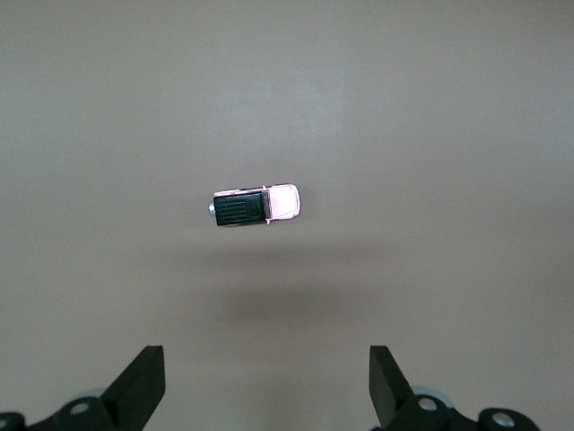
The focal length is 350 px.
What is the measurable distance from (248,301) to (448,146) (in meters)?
0.391

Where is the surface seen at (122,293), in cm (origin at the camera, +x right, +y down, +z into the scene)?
(-27.1, 11.9, 55.9)

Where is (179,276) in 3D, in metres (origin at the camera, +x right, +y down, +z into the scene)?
(-0.176, 0.091, 0.555)

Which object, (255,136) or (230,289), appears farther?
(230,289)

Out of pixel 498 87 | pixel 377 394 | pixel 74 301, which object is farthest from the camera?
pixel 74 301

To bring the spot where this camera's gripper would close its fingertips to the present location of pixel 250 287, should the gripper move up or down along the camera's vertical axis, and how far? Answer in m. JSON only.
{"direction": "down", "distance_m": 0.047}

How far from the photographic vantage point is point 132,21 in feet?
1.607

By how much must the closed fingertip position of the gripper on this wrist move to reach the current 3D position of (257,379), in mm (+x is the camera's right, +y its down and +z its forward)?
(-44, 207, 419)

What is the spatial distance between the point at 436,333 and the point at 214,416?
40.1 centimetres

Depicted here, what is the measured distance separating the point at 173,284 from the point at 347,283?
11.00 inches

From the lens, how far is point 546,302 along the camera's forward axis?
56.3 cm

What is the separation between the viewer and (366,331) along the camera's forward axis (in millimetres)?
569

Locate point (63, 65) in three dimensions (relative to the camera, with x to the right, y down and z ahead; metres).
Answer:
(-0.328, -0.222, 0.499)

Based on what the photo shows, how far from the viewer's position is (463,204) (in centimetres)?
53.5

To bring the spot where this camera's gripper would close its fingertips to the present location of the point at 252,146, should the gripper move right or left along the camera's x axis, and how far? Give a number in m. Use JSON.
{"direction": "left", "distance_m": 0.046}

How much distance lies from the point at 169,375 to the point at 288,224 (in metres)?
0.327

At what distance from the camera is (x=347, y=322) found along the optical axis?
56.7 cm

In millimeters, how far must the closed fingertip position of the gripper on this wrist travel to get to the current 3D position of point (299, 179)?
386

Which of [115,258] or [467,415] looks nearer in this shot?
[115,258]

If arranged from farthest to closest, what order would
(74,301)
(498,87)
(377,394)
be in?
(74,301), (498,87), (377,394)

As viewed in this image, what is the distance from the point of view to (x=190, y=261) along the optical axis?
55.1 cm

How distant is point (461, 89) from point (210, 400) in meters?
0.637

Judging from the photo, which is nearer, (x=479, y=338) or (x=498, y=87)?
(x=498, y=87)

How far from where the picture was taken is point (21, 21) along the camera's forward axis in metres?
0.489

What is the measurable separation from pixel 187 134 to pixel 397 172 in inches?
12.64

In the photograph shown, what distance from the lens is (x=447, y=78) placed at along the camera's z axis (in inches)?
19.84

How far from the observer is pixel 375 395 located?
13.7 cm
